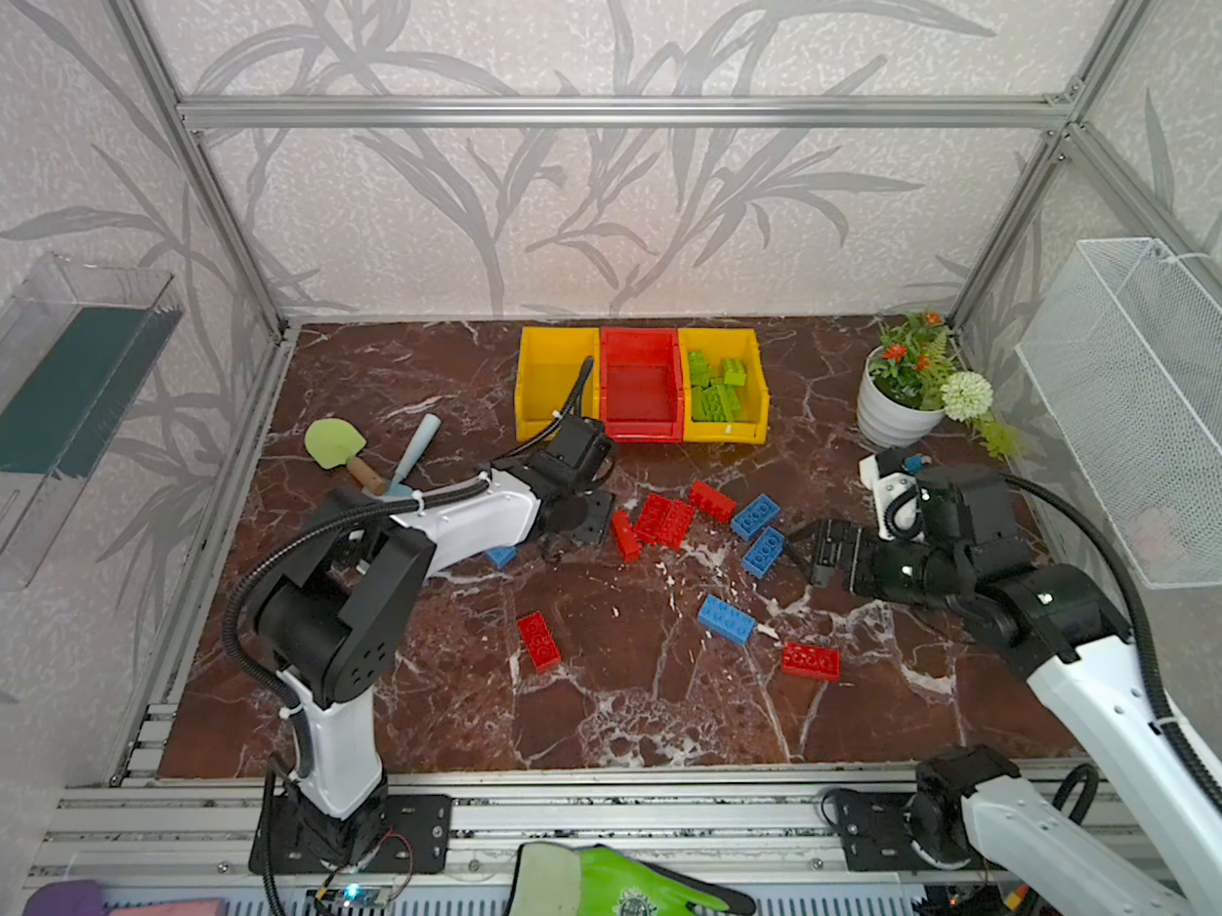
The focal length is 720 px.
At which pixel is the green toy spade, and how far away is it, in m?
(330, 441), 1.072 m
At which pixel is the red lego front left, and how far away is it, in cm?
(535, 631), 87.3 cm
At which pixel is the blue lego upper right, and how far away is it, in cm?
(747, 521), 96.6 cm
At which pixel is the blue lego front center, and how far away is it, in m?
(726, 619), 0.886 m
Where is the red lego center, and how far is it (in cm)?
(663, 520), 96.8 cm
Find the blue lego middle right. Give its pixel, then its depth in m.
(762, 557), 0.934 m
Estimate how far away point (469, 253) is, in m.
1.168
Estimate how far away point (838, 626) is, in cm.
89.7
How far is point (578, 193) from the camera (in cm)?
108.4
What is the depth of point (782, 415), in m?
1.107
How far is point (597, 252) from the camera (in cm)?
117.0
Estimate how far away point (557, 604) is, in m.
0.915
